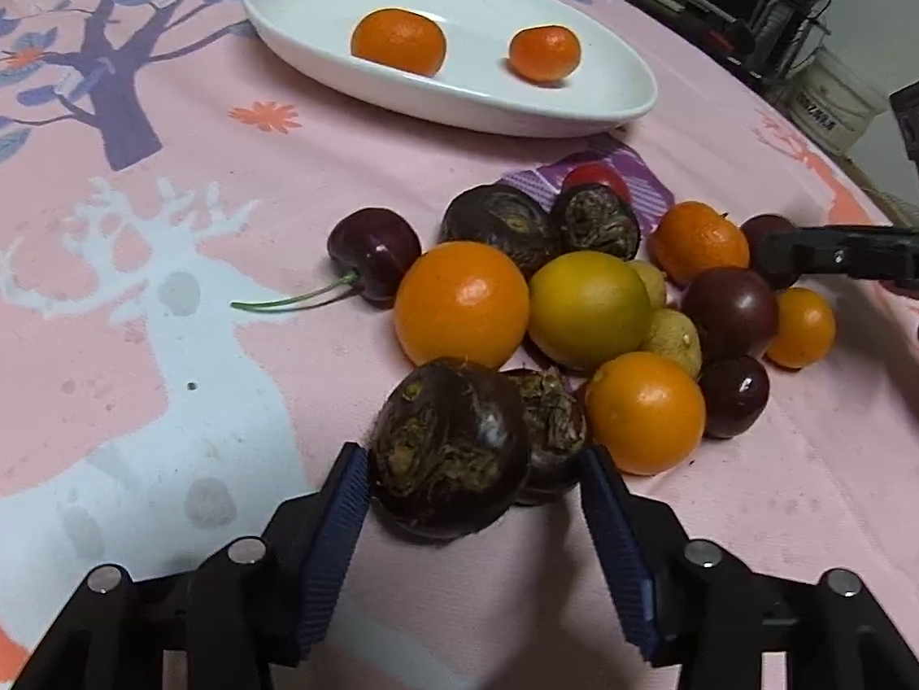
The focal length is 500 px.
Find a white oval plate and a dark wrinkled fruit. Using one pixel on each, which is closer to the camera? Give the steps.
White oval plate: pixel (307, 6), depth ≈ 25.7 cm
Dark wrinkled fruit: pixel (450, 443), depth ≈ 10.1 cm
Depths: 10.1 < 25.7
Closer to the camera: dark wrinkled fruit
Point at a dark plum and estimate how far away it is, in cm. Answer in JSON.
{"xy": [735, 387], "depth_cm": 14.7}
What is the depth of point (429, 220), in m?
0.182
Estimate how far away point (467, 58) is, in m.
0.272
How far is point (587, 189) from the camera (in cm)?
17.8
